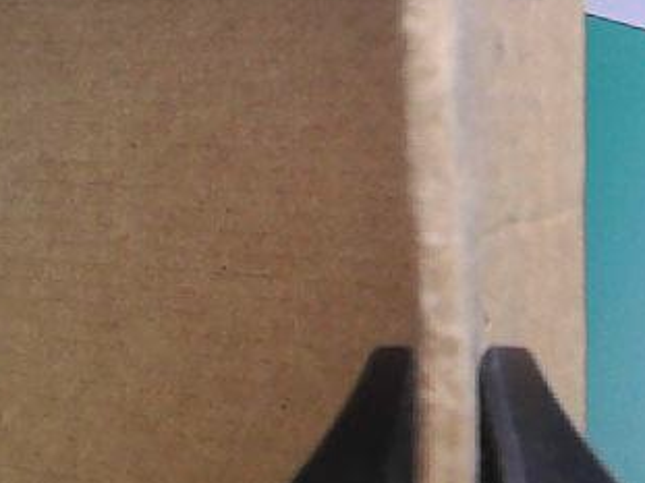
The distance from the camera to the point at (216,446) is 0.22 m.
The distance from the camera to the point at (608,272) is 0.56 m.
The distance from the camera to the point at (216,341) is 0.22 m.
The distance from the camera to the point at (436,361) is 0.10 m.
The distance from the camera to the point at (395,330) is 0.20 m.
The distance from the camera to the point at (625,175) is 0.59 m.
